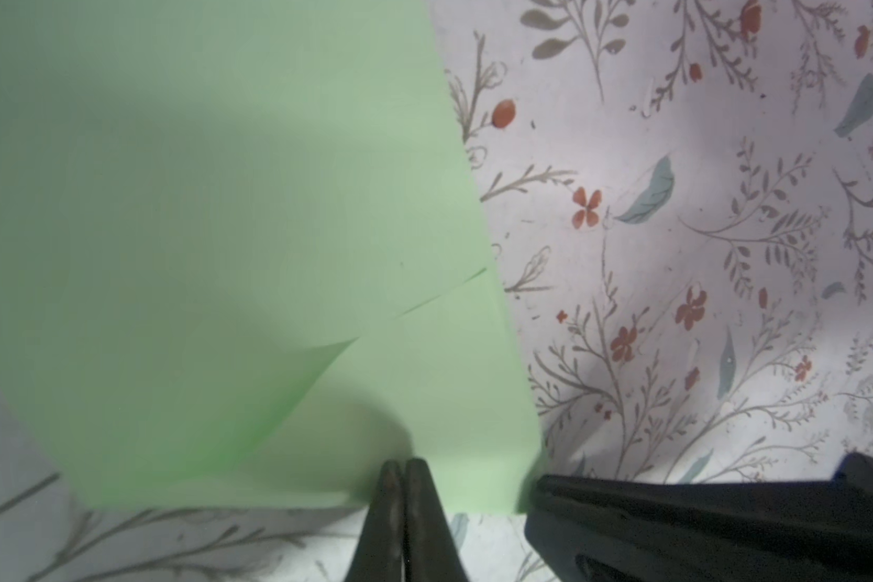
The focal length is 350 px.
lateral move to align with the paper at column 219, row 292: Left 0.038 meters.
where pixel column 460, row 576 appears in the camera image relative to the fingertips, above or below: Below.
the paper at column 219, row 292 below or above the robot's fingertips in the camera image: Above.
